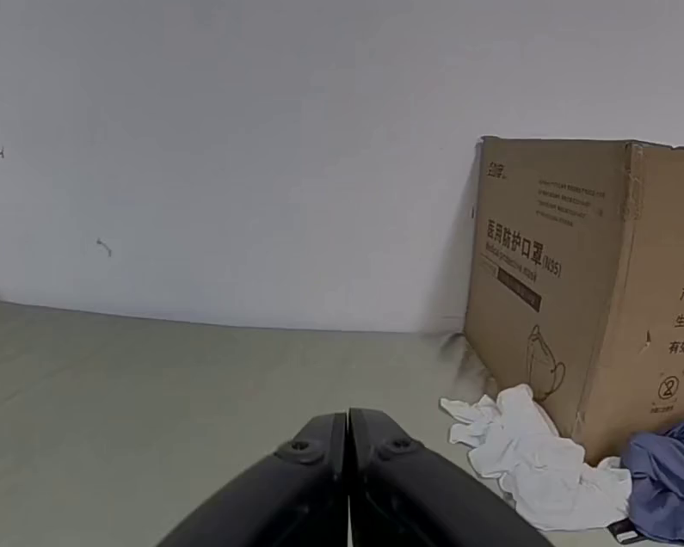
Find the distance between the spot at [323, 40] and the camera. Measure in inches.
Approximately 41.0 in
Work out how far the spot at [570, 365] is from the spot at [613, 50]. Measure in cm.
Approximately 88.8 cm
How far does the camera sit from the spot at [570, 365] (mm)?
Approximately 693 mm
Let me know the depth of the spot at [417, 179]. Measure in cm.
Approximately 114.3 cm
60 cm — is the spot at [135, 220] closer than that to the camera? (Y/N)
N
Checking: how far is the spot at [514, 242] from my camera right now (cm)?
Approximately 93.1 cm
